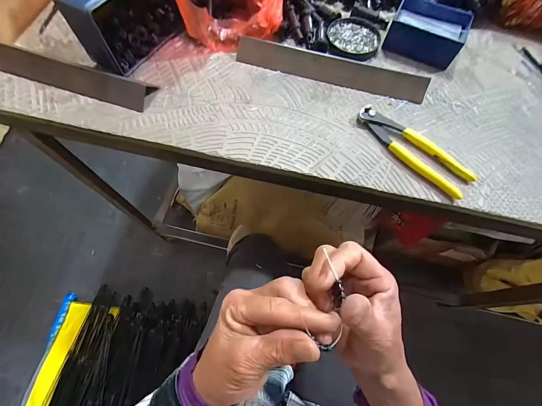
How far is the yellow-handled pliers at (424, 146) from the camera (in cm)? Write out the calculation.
Edge pixels: (357, 117), (463, 197)
True size parallel to the image plane: about 17.4 cm
Size in pixels = sqrt((463 - 357)^2 + (197 - 117)^2) = 133 px
Focal length: about 280 px
Distance = focal length * true size / size in pixels = 280 * 17.4 / 133 = 36.6 cm
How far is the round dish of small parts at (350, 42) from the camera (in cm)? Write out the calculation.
Edge pixels: (326, 39), (381, 39)
True size parallel to the image plane: about 9.0 cm
Size in pixels = 381 - 326 = 55 px
Distance = focal length * true size / size in pixels = 280 * 9.0 / 55 = 45.8 cm
